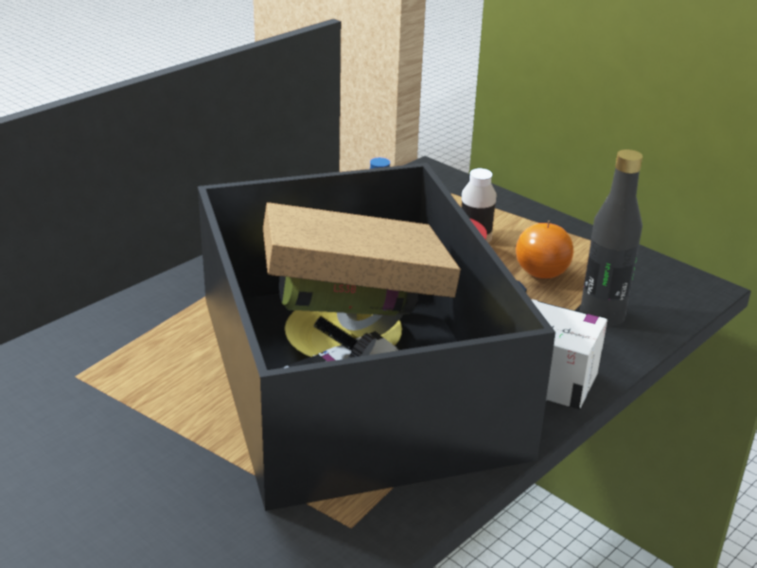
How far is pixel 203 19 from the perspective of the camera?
4554 millimetres

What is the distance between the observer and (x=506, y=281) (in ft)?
3.702

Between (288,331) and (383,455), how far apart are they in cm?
27.7

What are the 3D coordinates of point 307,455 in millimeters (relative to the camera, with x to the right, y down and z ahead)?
(-71, 170, 1032)

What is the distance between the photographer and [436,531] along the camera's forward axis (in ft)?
3.408

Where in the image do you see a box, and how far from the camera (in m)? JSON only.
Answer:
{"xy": [357, 251], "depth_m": 1.103}

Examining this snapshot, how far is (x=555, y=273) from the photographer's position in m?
1.424

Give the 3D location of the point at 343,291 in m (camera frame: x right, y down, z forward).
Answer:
(-0.040, 0.008, 1.169)

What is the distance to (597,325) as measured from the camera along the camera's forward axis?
3.994 feet

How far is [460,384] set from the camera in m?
1.042

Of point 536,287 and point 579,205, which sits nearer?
point 536,287

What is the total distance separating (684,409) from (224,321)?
936 millimetres

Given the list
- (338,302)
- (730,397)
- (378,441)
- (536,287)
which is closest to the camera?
(378,441)

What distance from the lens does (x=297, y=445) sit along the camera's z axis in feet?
3.352

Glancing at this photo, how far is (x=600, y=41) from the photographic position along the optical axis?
1.629 metres

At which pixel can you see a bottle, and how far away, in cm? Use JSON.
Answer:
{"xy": [480, 200], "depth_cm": 148.8}

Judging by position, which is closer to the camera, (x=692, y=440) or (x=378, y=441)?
(x=378, y=441)

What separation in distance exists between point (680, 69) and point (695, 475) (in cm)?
71.7

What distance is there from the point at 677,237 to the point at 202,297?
772mm
